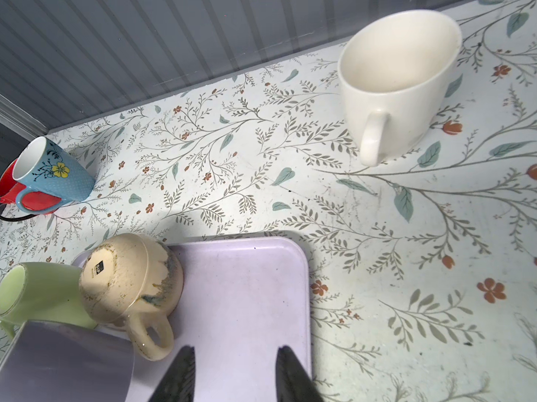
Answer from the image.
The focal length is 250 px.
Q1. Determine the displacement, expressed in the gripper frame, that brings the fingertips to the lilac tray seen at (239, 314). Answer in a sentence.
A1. The gripper should go 7 millimeters to the right, 119 millimeters down and 133 millimeters forward.

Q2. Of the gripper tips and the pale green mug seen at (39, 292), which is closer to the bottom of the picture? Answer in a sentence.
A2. The gripper tips are closer to the bottom edge than the pale green mug seen at (39, 292).

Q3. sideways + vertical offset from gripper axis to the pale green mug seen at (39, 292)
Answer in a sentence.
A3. It's 221 millimeters to the left and 113 millimeters down in the gripper's frame.

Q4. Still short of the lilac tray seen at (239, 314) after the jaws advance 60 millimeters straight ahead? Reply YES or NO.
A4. YES

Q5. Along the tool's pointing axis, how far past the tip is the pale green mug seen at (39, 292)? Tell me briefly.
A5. 159 millimeters forward.

